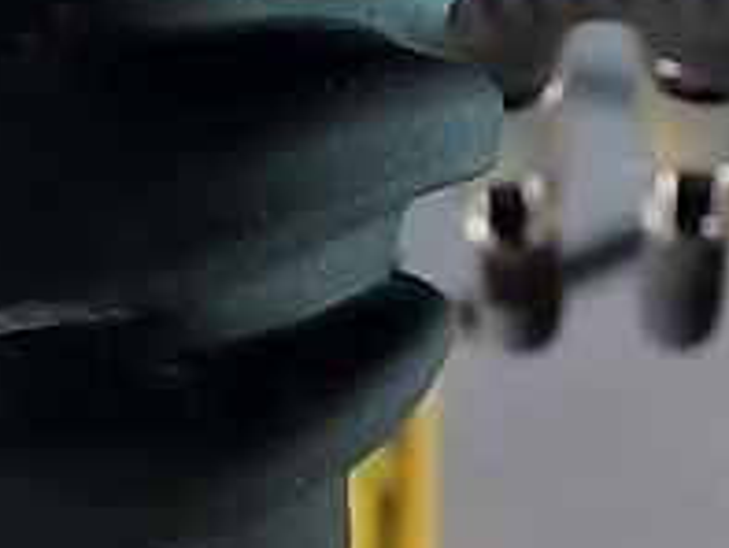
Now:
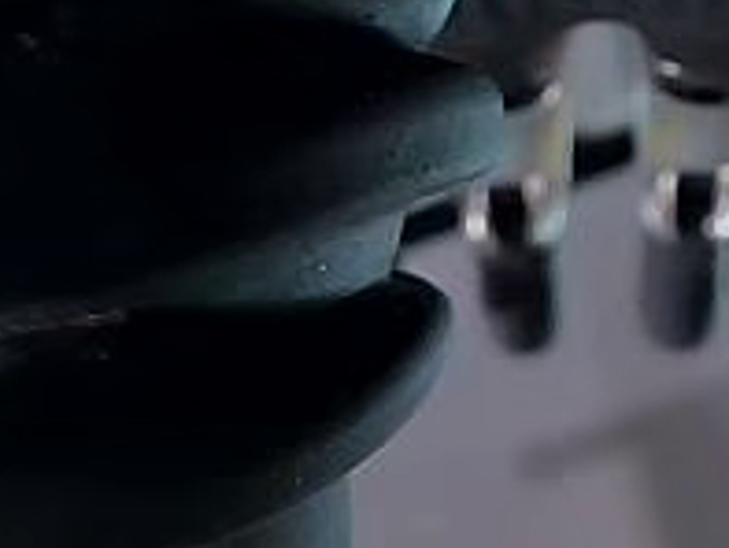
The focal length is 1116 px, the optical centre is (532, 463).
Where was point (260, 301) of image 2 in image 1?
on the gripper
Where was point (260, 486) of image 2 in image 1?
on the gripper
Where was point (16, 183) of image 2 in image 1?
on the gripper
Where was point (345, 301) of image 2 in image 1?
on the gripper
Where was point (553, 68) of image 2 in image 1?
on the gripper
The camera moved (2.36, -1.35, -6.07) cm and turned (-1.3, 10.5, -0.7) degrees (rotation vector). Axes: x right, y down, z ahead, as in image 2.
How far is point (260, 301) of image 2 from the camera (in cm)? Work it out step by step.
Same point in image 1: it moves with the camera, so can't triangulate
Depth ≈ 6.4 cm
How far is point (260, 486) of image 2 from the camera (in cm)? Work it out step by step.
Same point in image 1: it moves with the camera, so can't triangulate
Depth ≈ 6.4 cm
